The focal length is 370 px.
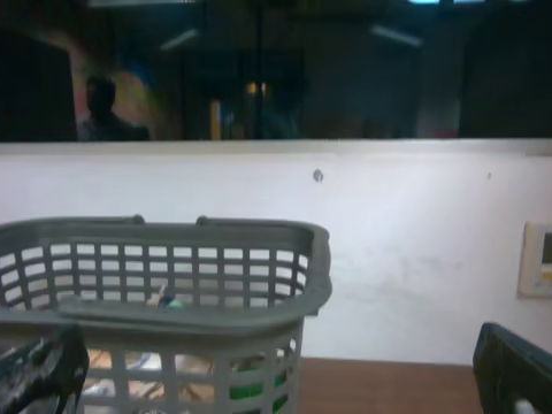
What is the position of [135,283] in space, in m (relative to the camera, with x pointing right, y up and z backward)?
(-0.205, -0.111, -0.548)

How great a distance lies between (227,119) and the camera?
67.7 centimetres

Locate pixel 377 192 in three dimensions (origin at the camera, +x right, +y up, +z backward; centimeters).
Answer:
(17.1, 2.4, -62.1)

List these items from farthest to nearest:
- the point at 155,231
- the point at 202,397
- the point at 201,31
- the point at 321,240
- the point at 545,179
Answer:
the point at 201,31 > the point at 545,179 > the point at 155,231 > the point at 321,240 > the point at 202,397

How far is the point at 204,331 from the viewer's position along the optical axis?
235 mm

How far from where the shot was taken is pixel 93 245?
0.54 m

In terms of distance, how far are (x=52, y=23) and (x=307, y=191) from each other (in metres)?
0.57

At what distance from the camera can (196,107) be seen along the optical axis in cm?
68.3

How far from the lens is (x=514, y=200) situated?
23.37 inches

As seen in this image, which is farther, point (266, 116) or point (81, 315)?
point (266, 116)

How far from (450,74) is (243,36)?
359 mm

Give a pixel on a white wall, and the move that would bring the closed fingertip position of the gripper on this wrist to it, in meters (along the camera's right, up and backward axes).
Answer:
[414,253], offset (0.234, -0.044, -0.533)

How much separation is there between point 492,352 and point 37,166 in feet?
2.59

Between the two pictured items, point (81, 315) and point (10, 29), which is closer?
point (81, 315)

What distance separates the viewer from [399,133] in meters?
0.64

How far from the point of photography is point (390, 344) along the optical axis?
0.66 m

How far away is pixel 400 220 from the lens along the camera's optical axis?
0.62 m

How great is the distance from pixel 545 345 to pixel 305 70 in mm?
630
